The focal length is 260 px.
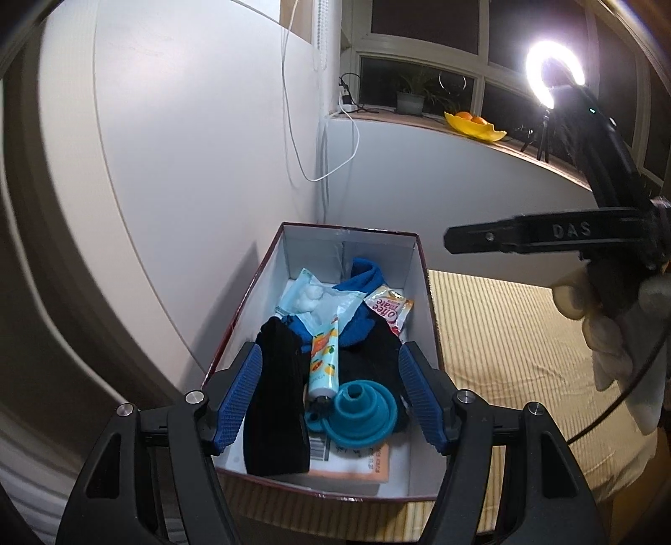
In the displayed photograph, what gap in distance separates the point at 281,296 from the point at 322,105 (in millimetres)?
510

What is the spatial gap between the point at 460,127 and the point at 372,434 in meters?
0.786

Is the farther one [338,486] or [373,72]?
[373,72]

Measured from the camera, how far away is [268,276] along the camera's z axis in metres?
0.302

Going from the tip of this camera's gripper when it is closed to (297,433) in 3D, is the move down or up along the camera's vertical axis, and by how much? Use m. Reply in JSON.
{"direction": "down", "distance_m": 0.084}

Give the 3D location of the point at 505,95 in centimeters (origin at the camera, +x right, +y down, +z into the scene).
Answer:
(96.3, -100.5, 90.6)

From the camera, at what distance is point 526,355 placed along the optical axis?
0.932ft

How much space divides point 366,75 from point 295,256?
124.9 cm

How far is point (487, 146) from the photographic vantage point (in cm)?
55.2

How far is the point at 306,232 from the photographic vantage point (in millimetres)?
345

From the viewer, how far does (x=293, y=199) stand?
49.4cm

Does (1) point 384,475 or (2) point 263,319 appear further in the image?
(2) point 263,319

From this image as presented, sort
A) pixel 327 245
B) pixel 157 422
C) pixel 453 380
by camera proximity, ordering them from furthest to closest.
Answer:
pixel 327 245 > pixel 453 380 > pixel 157 422

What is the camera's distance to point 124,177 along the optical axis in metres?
0.107

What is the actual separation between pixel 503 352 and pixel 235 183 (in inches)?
16.00

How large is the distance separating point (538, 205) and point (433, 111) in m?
0.751

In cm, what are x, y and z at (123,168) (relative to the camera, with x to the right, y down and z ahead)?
(-12.3, -6.4, 10.5)

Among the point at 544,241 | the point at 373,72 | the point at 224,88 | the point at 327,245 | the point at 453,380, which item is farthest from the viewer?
the point at 373,72

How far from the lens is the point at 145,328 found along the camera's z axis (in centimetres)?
13.7

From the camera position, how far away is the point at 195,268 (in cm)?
20.6

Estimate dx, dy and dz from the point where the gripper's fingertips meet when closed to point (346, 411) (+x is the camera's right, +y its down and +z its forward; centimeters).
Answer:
(1.1, 6.3, 3.8)

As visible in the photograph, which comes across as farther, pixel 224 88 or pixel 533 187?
pixel 533 187

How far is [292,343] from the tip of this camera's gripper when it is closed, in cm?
10.9

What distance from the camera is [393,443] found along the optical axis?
0.213 metres

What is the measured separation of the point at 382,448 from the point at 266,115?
1.297 ft

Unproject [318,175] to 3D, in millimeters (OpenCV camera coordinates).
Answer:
(-36, -281, 673)

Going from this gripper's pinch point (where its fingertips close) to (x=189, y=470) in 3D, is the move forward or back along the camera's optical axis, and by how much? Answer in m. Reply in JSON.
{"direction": "back", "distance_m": 0.088}
